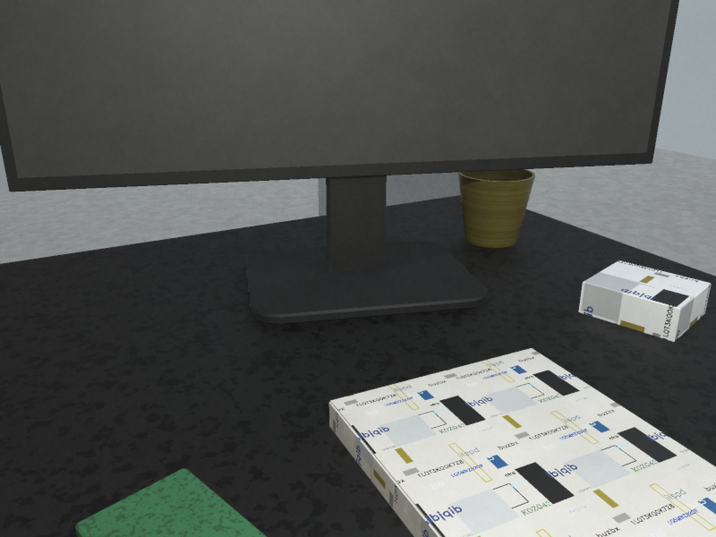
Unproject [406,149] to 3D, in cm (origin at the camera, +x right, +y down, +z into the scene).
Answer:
(4.6, -11.2, 61.5)

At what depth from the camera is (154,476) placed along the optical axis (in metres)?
0.380

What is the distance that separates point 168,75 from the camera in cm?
55.1

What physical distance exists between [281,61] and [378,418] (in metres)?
0.325

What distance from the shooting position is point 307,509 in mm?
355

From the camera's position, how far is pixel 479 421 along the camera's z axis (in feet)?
1.310

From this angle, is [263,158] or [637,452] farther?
[263,158]

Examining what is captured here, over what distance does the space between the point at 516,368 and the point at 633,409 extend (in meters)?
0.081

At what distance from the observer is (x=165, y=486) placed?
0.322 m

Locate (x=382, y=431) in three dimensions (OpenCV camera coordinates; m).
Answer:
(0.015, 0.097, 0.390)

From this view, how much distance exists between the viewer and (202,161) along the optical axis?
22.90 inches

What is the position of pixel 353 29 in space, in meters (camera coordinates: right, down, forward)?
(-0.004, -0.206, 0.568)

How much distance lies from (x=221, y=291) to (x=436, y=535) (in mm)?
377

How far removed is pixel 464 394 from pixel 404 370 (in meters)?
0.075

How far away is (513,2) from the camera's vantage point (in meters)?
0.586

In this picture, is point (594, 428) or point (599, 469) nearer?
point (599, 469)

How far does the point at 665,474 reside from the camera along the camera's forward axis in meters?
0.354

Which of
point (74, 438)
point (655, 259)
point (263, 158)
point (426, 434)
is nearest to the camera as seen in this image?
point (426, 434)

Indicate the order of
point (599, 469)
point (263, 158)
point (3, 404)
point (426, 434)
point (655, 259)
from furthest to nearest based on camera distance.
point (655, 259)
point (263, 158)
point (3, 404)
point (426, 434)
point (599, 469)

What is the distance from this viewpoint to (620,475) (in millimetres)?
353

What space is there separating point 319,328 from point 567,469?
10.13 inches

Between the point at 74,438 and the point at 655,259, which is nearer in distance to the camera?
the point at 74,438

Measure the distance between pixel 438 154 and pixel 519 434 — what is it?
0.313 metres
